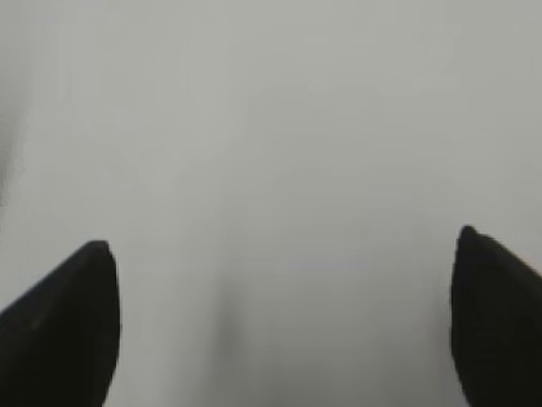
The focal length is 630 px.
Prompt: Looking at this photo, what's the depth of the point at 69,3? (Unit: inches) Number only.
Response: 13.1

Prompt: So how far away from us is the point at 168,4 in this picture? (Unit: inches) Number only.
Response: 12.6

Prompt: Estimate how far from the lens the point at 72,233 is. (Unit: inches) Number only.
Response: 9.7

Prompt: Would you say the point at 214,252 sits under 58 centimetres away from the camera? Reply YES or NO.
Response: YES

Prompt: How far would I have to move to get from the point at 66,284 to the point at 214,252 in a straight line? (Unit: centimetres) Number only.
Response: 13.1

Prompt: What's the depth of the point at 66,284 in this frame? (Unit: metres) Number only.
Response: 0.101

